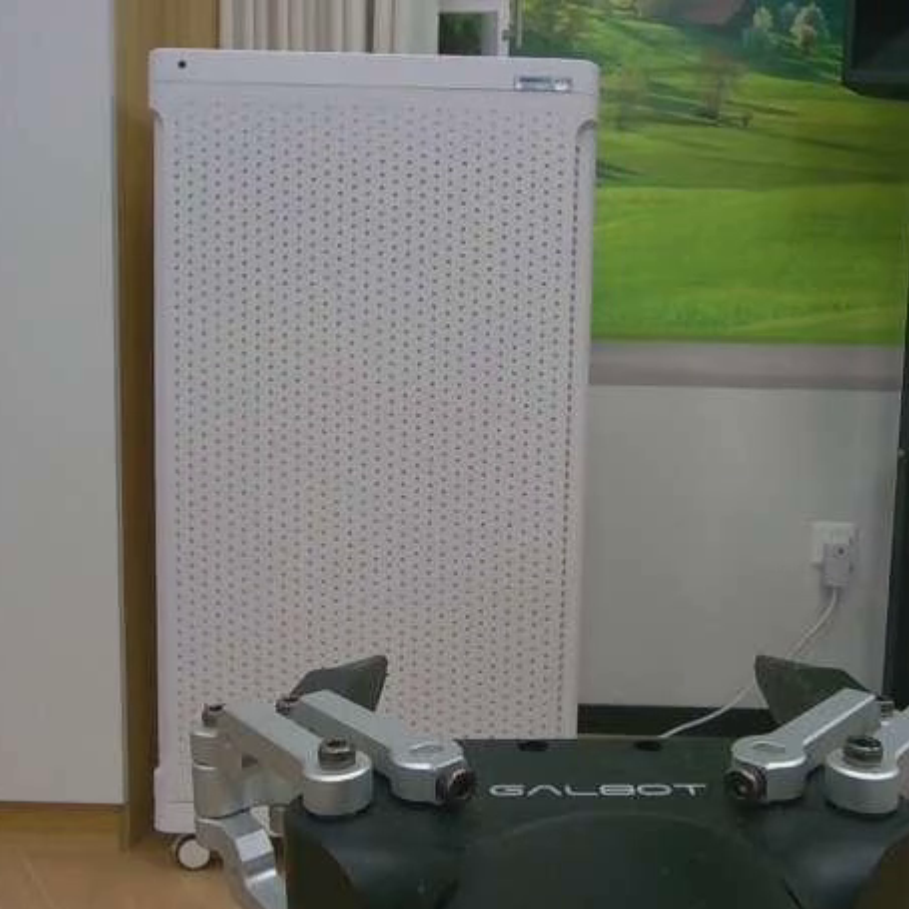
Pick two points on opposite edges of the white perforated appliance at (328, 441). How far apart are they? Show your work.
Actual size ≈ 53.8 cm
Edge pixels: (158, 441), (580, 441)
Size in pixels = 580 - 158 = 422 px
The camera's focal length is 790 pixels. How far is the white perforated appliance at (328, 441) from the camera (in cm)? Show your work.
Distance = focal length × actual size / size in pixels = 790 × 53.8 / 422 = 100.7 cm
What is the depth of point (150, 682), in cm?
111.7
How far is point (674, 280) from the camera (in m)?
1.497
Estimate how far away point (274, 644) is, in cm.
102.2
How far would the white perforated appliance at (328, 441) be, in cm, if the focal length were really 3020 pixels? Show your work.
Distance = focal length × actual size / size in pixels = 3020 × 53.8 / 422 = 385.0 cm
